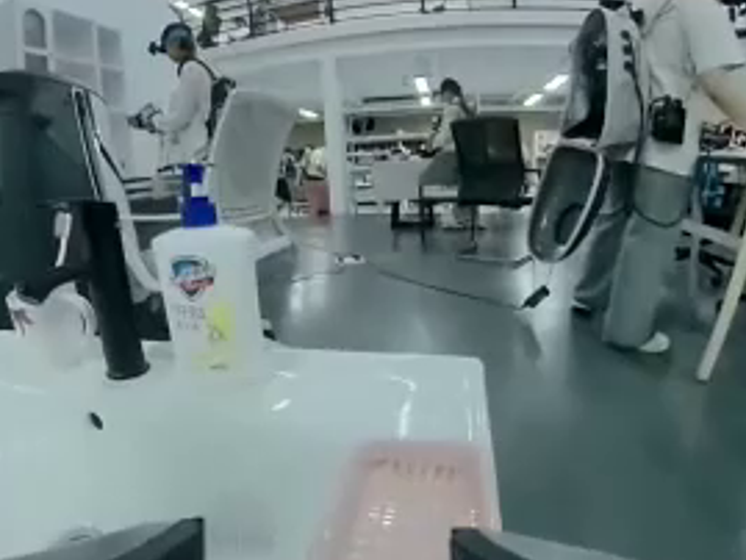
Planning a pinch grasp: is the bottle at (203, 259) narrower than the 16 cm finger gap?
yes
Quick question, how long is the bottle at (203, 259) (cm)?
about 15.6 cm
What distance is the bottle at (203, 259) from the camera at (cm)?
about 32.7 cm
